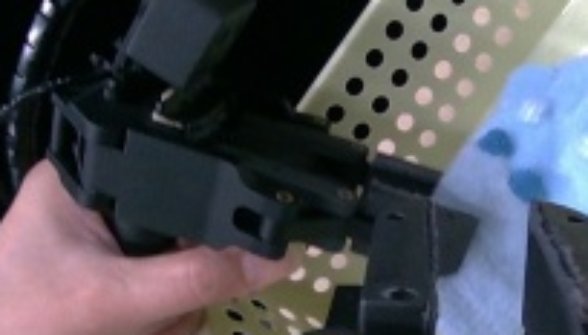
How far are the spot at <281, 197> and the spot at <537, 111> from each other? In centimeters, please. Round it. 12
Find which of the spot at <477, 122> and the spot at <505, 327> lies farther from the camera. spot at <477, 122>
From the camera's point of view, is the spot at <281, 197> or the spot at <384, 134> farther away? spot at <384, 134>
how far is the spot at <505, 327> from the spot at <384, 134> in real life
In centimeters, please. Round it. 12
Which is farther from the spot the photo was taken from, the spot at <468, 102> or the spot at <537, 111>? spot at <468, 102>
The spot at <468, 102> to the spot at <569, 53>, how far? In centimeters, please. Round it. 5
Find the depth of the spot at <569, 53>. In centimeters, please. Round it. 28
